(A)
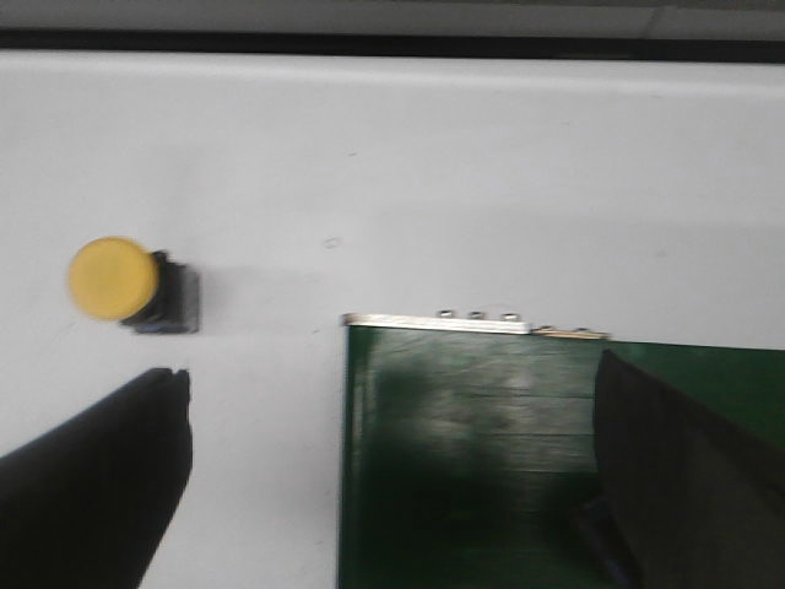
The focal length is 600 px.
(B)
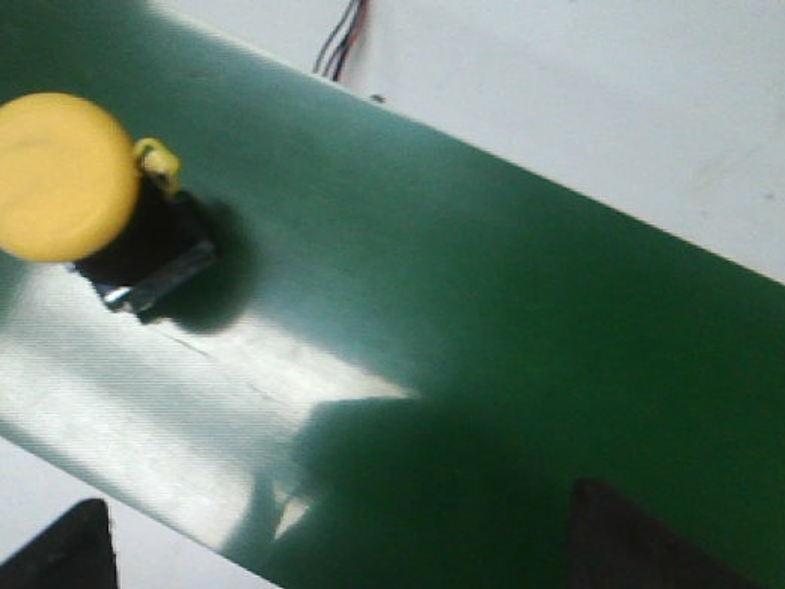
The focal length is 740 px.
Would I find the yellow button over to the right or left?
left
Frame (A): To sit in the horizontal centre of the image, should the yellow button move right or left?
right
